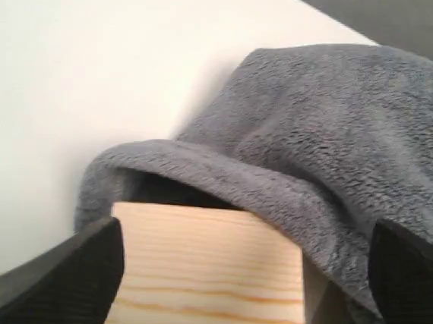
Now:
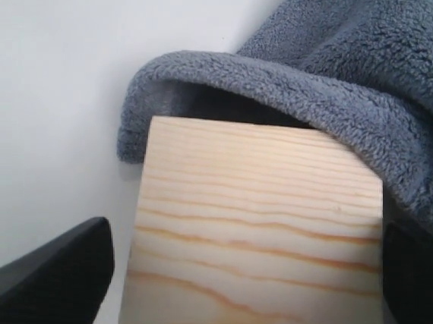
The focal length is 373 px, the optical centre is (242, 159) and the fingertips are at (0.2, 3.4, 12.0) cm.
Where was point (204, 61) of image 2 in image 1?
[154, 156]
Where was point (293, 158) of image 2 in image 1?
[234, 233]
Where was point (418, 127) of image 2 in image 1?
[326, 206]
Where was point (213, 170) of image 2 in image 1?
[166, 247]
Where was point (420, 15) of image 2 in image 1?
[322, 119]
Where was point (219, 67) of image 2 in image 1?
[168, 162]
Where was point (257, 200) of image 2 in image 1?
[205, 272]
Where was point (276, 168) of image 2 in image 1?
[221, 242]
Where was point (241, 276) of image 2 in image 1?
out of view
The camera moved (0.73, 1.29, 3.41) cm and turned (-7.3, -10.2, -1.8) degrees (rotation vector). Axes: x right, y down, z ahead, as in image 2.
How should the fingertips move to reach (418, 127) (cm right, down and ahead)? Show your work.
Match in image 1: (326, 206)
Lens distortion: small
Corrected for the turn = (326, 206) rotated by (7.3, 10.2, 1.8) degrees = (398, 163)
Parallax in y = 163 - 127 = 36 px
Pixels from centre = 163 - 159 = 4 px
Depth = (focal length * move down - pixels from centre * move ahead) / parallax = (373 * 1.29 - 4 * 3.41) / 36 = (481.17 - 13.64) / 36 = 467.53 / 36 = 13.0 cm
Right of the camera = (x - centre x) * depth / focal length = (418 - 242) * 13.0 / 373 = 6.1 cm
Down from the camera = (y - centre y) * depth / focal length = (127 - 159) * 13.0 / 373 = -1.1 cm
From the fingertips = (right, down, depth) - fingertips = (6.1, -1.1, 13.0) - (0.2, 3.4, 12.0) = (5.9, -4.5, 1.0) cm
Between the fingers? no
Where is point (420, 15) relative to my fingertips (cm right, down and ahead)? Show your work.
Match in image 1: (322, 119)
Lens distortion: small
Corrected for the turn = (322, 119) rotated by (7.3, 10.2, 1.8) degrees = (400, 70)
Parallax in y = 70 - 15 = 55 px
Pixels from centre = 70 - 159 = -89 px
Depth = (focal length * move down - pixels from centre * move ahead) / parallax = (373 * 1.29 - (-89) * 3.41) / 55 = (481.17 - (-303.49)) / 55 = 784.66 / 55 = 14.3 cm
Right of the camera = (x - centre x) * depth / focal length = (420 - 242) * 14.3 / 373 = 6.8 cm
Down from the camera = (y - centre y) * depth / focal length = (15 - 159) * 14.3 / 373 = -5.5 cm
From the fingertips = (right, down, depth) - fingertips = (6.8, -5.5, 14.3) - (0.2, 3.4, 12.0) = (6.6, -8.9, 2.3) cm
Between the fingers? no
